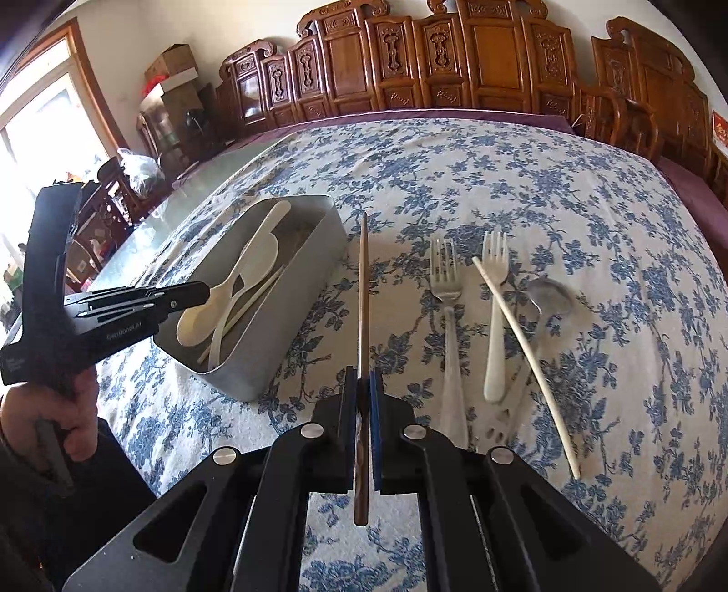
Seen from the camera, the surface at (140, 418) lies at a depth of 21.8cm.
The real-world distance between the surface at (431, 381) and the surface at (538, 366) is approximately 7.8cm.
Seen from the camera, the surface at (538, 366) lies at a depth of 16.2cm.
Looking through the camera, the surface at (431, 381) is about 18.6cm away.
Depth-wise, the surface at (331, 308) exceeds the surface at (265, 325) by 5.1cm.
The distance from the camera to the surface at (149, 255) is 46.7cm.
